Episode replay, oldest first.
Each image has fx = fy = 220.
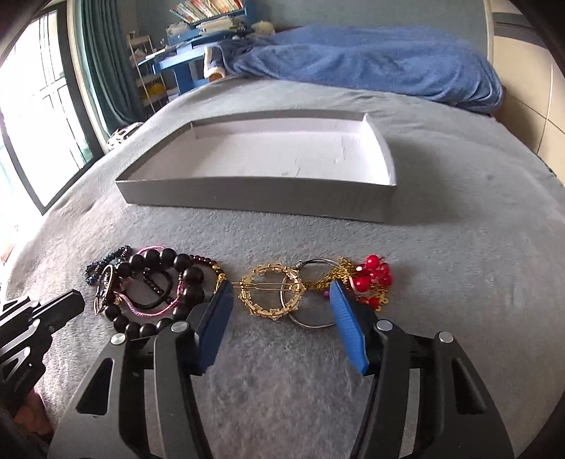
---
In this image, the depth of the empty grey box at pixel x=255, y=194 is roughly 17.1 cm.
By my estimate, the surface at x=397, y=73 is 59.6 cm from the camera.
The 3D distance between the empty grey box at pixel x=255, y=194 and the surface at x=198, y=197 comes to 5.6 cm.
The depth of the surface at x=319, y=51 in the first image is 69.4 cm.
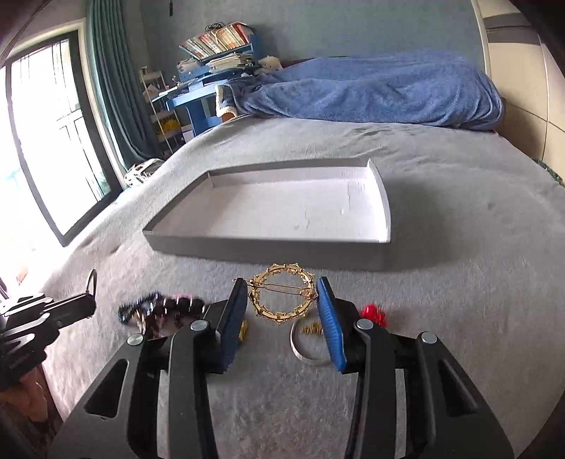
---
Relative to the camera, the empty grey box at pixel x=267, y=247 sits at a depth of 19.7 cm.
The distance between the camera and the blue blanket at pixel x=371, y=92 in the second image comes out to 71.4 cm.
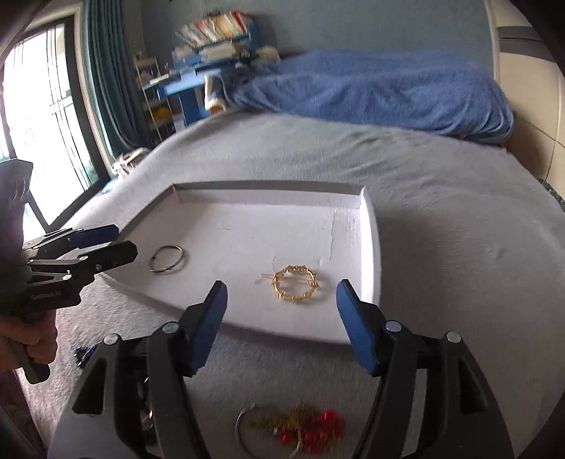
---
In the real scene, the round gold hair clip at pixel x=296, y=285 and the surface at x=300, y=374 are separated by 8.1 cm, point to point.
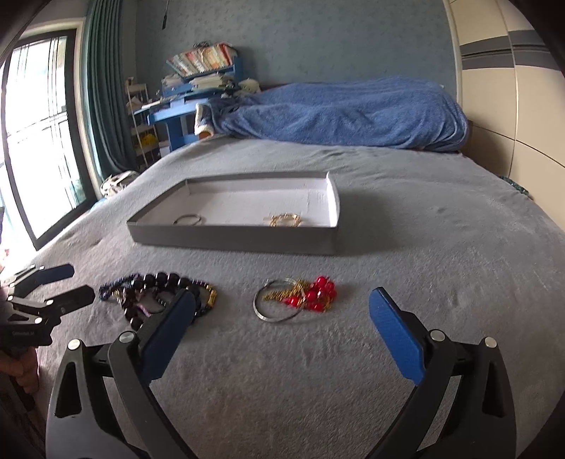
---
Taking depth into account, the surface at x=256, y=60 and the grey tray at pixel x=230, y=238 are 188.1 cm apart.
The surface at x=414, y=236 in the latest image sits 25.1 cm from the camera.
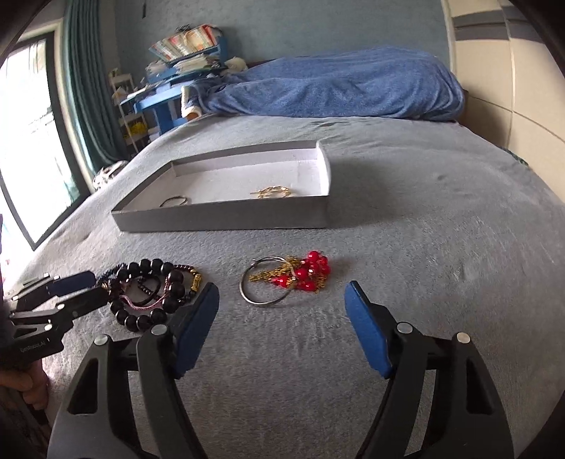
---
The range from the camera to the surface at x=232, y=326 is 14.1 cm.
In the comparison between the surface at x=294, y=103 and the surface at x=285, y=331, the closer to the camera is the surface at x=285, y=331.
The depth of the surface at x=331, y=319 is 13.8 cm.
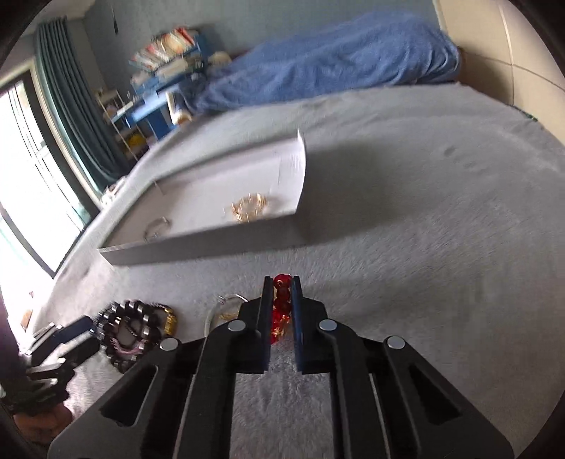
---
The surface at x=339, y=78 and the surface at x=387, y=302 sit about 87.3 cm from each other.
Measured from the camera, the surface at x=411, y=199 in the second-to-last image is 24.1 cm away.
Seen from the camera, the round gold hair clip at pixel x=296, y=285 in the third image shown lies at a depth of 19.1 cm.
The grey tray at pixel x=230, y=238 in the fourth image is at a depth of 24.0 cm.
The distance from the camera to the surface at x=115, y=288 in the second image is 22.4 cm.
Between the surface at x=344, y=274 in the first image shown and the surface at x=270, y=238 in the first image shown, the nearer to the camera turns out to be the surface at x=344, y=274 in the first image shown.
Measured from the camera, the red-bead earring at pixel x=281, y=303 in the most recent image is 11.0 cm away.
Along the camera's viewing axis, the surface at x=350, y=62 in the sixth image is 65.5 cm out.
